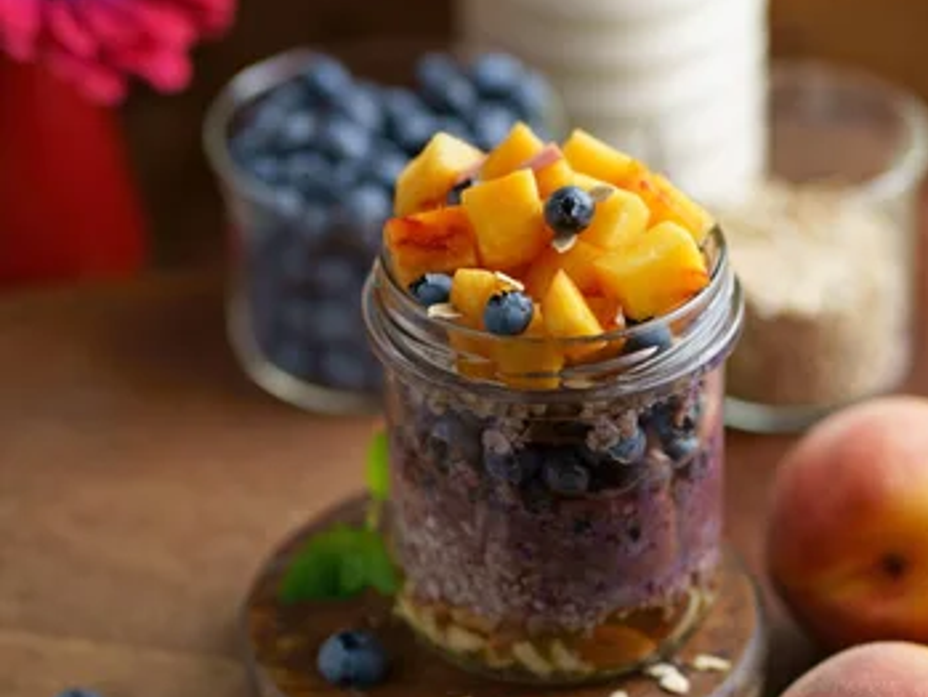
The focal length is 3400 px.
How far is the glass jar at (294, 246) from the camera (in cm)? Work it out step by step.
Endpoints: (275, 56), (323, 414)
True span ≈ 10.1 cm
Span in pixels = √((323 − 275)² + (414 − 56)²) = 361 px
Distance = focal length × true span / span in pixels = 3400 × 10.1 / 361 = 95.1 cm
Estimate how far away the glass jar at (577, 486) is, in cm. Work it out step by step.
Endpoints: (718, 235), (444, 653)
True span ≈ 11.5 cm
Span in pixels = √((718 − 444)² + (653 − 235)²) = 500 px
Distance = focal length × true span / span in pixels = 3400 × 11.5 / 500 = 78.2 cm
